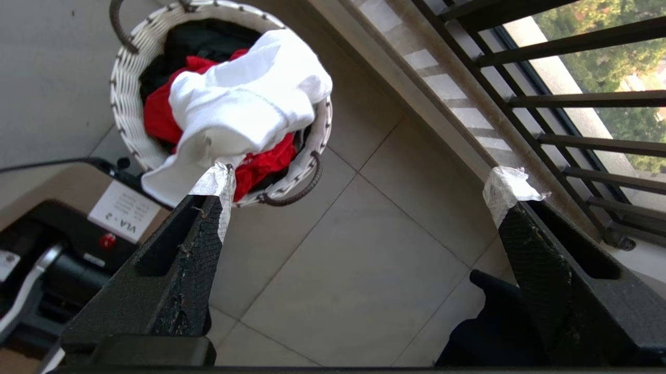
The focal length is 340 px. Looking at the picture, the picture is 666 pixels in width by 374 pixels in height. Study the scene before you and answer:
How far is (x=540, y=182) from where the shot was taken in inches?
39.21

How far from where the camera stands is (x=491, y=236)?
1365 mm

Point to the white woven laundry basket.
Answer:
(123, 99)

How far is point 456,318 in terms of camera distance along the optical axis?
141.4cm

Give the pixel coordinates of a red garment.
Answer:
(156, 112)

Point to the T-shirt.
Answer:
(245, 103)
